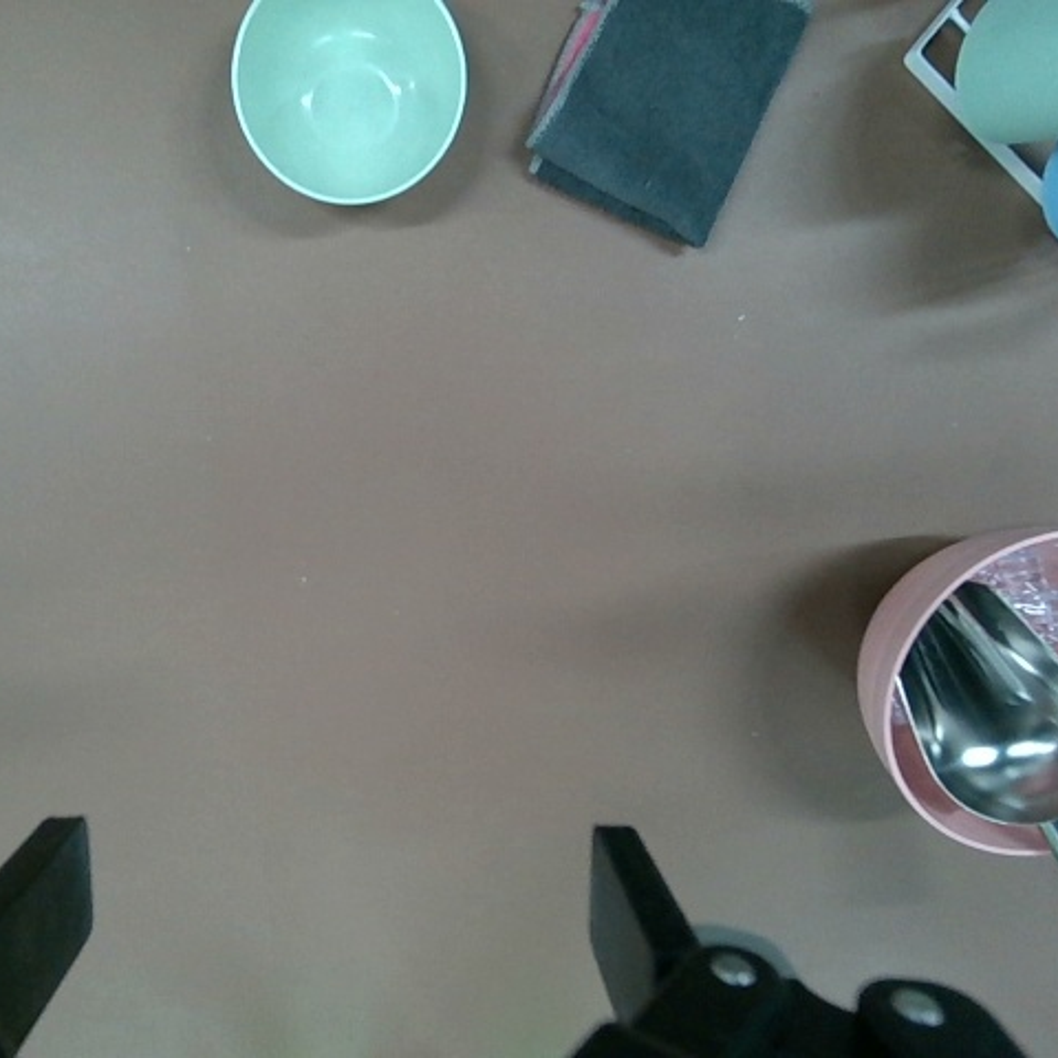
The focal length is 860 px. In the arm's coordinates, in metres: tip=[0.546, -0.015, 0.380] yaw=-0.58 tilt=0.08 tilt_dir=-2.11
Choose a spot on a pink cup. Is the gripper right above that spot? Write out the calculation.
Pink cup: at (920, 596)
Going straight down, the gripper lands at: (378, 509)
Gap right in the picture ≈ 0.305 m
Gap up in the picture ≈ -0.040 m
Picture right, in the arm's axes = (cos(yaw), sin(yaw)) = (cos(-0.58), sin(-0.58)) = (0.836, -0.548)
Picture up, in the arm's axes = (-sin(yaw), cos(yaw)) = (0.548, 0.836)
Move = gap right * picture right + gap up * picture up = 0.305 * (0.836, -0.548) + (-0.040) * (0.548, 0.836) = (0.233, -0.201) m
Target = tip + move = (0.546, -0.015) + (0.233, -0.201) = (0.779, -0.216) m
Distance to move = sqrt(0.233^2 + (-0.201)^2) = 0.308 m
Lined up (within 0.02 m)? 0.308 >= 0.02, so no
